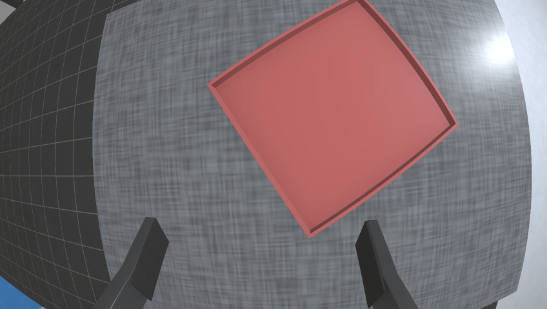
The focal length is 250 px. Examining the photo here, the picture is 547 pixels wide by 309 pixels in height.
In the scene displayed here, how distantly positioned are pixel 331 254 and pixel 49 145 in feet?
1.337

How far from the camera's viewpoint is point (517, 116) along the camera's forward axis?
0.195 meters

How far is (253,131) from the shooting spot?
0.224 metres

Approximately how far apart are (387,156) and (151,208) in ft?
0.802

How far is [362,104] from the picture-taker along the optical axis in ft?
0.704

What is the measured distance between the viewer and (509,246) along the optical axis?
0.192 m

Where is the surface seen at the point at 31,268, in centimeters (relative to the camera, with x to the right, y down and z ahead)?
(-46.1, 21.8, 26.6)

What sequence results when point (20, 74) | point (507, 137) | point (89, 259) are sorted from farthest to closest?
point (20, 74) → point (89, 259) → point (507, 137)

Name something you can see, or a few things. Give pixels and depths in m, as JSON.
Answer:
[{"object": "tray", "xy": [334, 111], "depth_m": 0.217}]

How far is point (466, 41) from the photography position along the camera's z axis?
0.205 m

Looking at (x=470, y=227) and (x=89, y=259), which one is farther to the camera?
(x=89, y=259)

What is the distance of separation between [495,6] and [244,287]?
0.490m

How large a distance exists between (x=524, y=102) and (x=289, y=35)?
1.031ft

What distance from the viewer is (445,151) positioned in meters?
0.207

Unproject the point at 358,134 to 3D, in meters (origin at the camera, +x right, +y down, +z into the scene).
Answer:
(0.077, -0.018, 0.214)

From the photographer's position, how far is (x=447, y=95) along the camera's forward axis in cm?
20.8

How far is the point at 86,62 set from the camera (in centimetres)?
25.5
